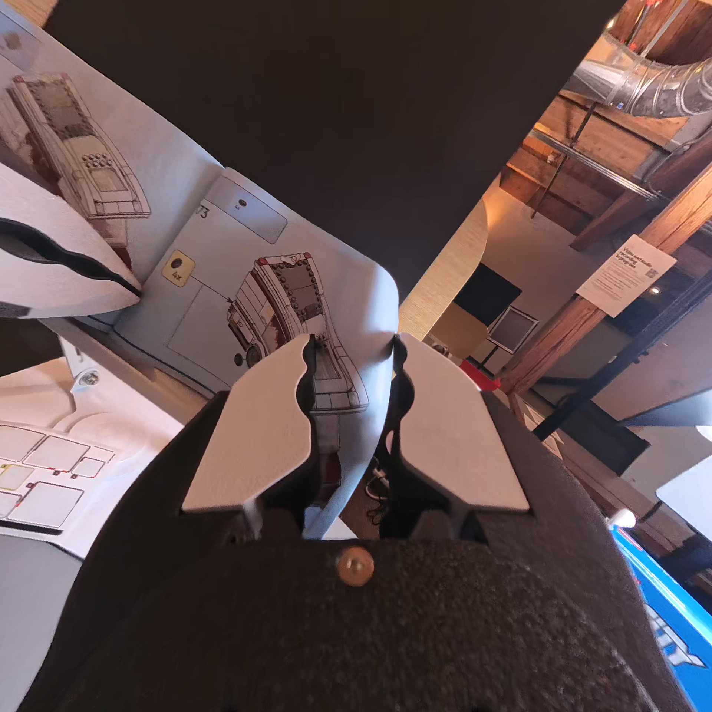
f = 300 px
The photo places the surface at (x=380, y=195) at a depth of 18.5 cm.
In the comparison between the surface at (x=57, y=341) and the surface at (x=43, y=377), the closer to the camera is the surface at (x=43, y=377).
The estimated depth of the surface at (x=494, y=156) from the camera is 18.5 cm.
